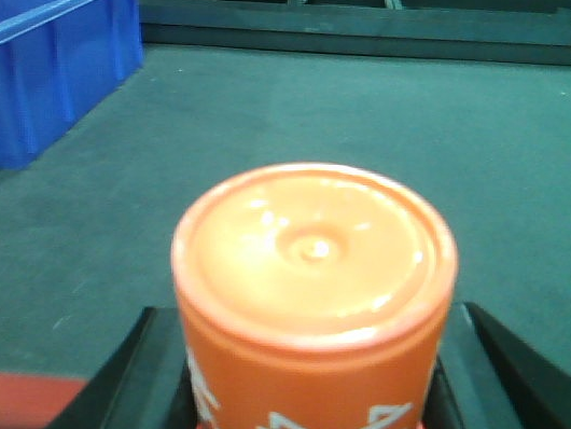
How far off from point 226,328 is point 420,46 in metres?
1.103

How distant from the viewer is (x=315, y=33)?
109.3cm

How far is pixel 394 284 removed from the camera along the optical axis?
0.079 metres

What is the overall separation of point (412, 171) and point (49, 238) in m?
0.427

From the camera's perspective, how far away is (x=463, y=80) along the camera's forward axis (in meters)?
0.977

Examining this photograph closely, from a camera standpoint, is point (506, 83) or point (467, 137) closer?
point (467, 137)

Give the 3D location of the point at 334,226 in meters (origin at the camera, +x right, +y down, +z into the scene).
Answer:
(0.008, 0.002, 0.090)

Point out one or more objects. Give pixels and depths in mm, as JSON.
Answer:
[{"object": "conveyor", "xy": [389, 116], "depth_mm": 831}, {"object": "orange capacitor", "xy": [314, 258], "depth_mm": 84}]

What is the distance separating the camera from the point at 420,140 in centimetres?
75.7

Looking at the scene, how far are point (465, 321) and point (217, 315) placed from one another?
51mm

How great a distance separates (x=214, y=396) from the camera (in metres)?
0.083

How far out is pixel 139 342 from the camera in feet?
0.318

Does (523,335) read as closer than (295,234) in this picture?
No

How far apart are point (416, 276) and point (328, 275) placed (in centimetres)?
1.3

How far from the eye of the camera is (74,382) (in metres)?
0.391

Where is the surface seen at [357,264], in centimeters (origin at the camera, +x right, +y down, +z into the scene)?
(1.1, 0.8, 8.3)

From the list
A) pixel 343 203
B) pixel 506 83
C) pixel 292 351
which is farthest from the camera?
pixel 506 83

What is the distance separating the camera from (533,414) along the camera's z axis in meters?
0.076
